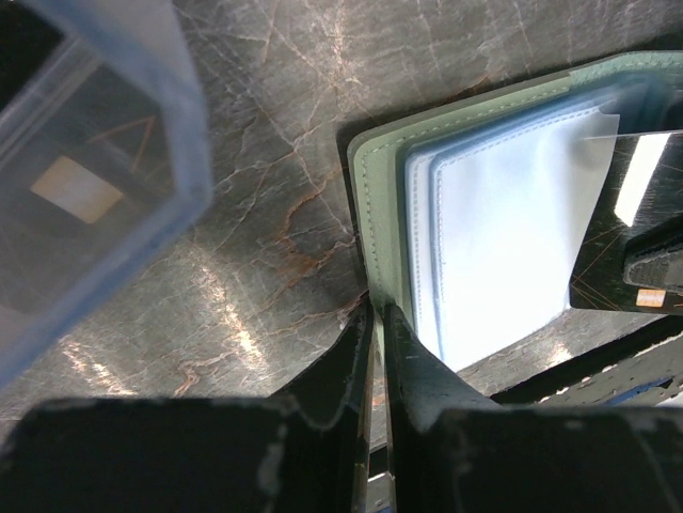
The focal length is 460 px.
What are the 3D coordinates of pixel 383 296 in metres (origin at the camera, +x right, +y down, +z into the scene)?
(0.013, 0.012, 0.140)

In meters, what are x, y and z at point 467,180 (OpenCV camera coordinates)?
(0.032, -0.019, 0.116)

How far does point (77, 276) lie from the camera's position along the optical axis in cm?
10.8

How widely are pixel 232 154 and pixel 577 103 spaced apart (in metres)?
0.085

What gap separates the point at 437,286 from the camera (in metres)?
0.138

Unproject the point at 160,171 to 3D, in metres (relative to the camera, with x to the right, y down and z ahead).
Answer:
(-0.036, -0.017, 0.097)

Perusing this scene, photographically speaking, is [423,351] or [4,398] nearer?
[423,351]

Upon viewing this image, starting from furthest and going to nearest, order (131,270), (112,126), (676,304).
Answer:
(676,304) → (131,270) → (112,126)

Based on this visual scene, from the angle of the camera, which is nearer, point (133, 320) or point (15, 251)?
point (15, 251)

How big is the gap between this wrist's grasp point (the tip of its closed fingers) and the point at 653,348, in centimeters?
22.0

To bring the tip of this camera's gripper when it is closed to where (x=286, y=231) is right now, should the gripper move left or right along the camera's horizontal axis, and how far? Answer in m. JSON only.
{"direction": "left", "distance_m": 0.025}

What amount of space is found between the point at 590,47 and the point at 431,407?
9.6cm

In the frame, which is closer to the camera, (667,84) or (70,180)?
(70,180)

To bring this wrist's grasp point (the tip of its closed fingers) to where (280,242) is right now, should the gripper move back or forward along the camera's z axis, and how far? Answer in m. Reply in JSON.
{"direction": "back", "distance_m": 0.030}

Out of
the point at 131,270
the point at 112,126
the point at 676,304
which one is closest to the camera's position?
the point at 112,126

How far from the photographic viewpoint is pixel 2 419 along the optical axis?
0.130 meters

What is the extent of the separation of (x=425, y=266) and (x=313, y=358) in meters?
0.053

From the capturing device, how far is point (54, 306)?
0.364 ft

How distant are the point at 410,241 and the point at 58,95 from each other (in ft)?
0.269

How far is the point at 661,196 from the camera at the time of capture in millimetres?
124

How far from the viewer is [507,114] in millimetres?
111

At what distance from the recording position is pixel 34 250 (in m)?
0.100

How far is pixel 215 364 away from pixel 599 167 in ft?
0.417

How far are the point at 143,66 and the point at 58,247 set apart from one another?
0.044 m

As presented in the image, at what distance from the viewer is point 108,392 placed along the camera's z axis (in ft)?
0.447

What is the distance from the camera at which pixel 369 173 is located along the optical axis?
110mm

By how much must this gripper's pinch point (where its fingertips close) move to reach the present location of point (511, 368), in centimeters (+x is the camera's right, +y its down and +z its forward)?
(7.1, 3.5, 6.8)
